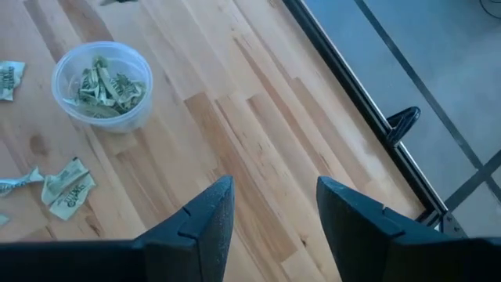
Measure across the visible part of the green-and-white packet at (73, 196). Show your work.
Real span ~ 2.5 cm
Opposite edges: (67, 190), (81, 204)
Span in the image = sqrt((81 - 67)**2 + (204 - 190)**2) = 20 px
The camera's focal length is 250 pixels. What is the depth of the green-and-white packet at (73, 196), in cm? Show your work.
Depth = focal length * real span / span in the image = 250 * 2.5 / 20 = 31.2 cm
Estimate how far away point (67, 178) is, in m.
0.329
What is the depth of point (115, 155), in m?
0.357
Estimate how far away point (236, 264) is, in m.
0.358
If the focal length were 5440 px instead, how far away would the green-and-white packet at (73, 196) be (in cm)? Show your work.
Depth = focal length * real span / span in the image = 5440 * 2.5 / 20 = 680.0 cm
